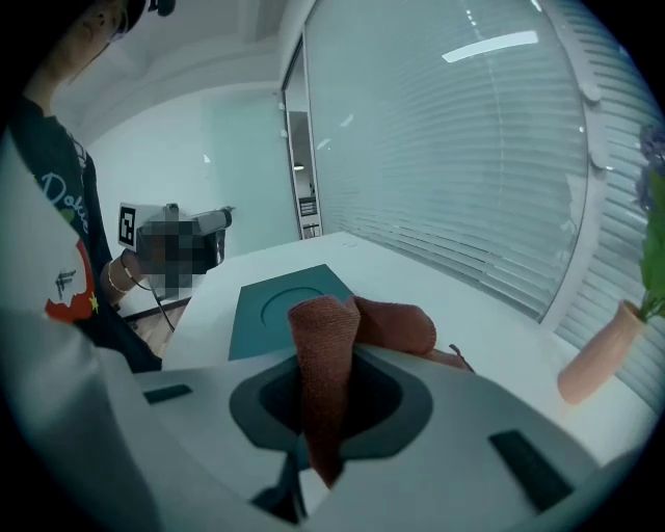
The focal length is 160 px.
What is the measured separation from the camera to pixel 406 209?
1.325ft

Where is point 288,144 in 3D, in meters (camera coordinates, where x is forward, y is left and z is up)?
(1.498, 0.514, 1.362)

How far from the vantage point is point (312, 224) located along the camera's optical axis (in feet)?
8.470

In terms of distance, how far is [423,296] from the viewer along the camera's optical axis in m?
0.261

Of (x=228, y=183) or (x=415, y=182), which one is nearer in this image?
(x=415, y=182)

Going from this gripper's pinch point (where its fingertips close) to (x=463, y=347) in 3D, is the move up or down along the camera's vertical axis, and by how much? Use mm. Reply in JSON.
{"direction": "down", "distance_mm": 56}

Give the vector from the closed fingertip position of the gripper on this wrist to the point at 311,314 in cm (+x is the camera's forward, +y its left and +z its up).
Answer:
(-2.8, 0.5, 2.7)

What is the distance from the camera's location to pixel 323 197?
93.0 cm

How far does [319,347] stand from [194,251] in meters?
0.225

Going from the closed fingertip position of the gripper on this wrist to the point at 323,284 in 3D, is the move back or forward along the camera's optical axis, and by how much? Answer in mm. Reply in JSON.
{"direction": "forward", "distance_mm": 105}

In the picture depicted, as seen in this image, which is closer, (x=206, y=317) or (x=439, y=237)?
(x=206, y=317)

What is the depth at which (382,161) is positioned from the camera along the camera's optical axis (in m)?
0.424

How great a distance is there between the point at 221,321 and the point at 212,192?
1.784 m

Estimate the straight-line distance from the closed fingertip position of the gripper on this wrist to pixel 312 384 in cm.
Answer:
3.7

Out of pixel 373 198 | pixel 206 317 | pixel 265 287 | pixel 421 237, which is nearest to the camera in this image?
pixel 265 287

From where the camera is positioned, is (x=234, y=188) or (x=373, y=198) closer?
(x=373, y=198)

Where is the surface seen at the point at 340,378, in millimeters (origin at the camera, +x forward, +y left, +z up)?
(75, -4, -63)

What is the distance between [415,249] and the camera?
16.42 inches

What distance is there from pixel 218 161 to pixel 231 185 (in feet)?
0.991

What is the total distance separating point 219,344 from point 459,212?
0.510m

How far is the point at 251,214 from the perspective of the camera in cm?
162.4

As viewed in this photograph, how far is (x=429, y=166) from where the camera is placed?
0.297 m

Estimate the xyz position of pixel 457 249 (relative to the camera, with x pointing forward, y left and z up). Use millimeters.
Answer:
(296, -278, 32)

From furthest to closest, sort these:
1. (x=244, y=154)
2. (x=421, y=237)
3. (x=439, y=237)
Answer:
(x=244, y=154)
(x=421, y=237)
(x=439, y=237)

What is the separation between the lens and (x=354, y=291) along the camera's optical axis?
0.304 m

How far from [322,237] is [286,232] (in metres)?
1.300

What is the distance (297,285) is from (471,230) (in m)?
0.349
